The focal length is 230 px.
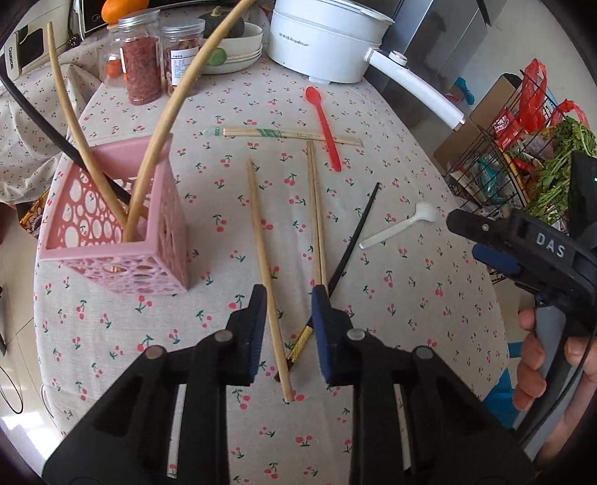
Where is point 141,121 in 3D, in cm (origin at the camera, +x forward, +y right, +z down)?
(23.3, -19.5, -15.1)

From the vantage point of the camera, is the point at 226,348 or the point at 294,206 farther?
the point at 294,206

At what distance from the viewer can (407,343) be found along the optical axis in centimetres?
18.6

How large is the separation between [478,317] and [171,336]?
350mm

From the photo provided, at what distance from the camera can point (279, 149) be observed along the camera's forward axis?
26.1cm

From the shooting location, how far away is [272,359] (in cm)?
16.1

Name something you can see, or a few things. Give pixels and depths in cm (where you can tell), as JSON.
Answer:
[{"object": "red spoon", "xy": [326, 127], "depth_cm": 28.8}, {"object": "pink perforated holder", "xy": [112, 239]}, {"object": "black chopstick", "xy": [354, 241], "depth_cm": 22.2}, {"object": "white electric pot", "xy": [328, 41], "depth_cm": 27.5}, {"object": "white spoon", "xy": [399, 226], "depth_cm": 24.8}]

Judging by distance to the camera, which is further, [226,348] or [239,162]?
[239,162]

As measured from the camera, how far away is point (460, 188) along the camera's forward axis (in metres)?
0.422

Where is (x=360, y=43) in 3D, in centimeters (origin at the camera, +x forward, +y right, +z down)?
(27.5, 12.3, -32.7)

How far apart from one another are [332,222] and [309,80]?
308 mm

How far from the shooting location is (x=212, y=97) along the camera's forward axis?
0.280 meters

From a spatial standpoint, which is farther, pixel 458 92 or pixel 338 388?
pixel 458 92

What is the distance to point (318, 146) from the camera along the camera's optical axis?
279 mm

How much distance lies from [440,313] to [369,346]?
20.2 centimetres

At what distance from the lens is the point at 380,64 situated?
11.81 inches

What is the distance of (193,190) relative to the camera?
21.1 centimetres

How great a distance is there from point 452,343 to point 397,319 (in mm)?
91
